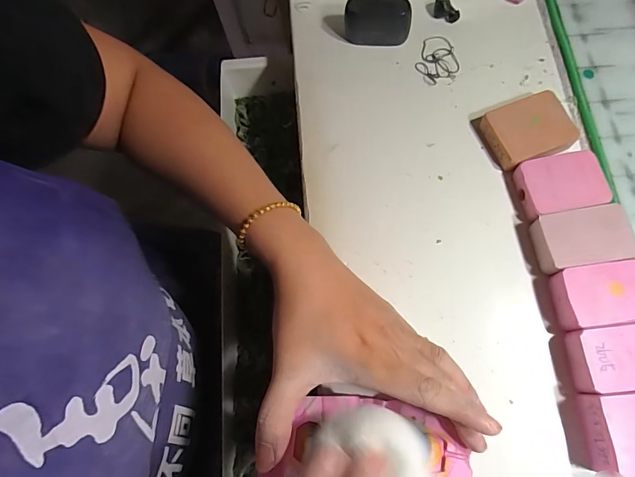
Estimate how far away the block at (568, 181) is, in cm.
31.5
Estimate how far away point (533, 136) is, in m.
0.325
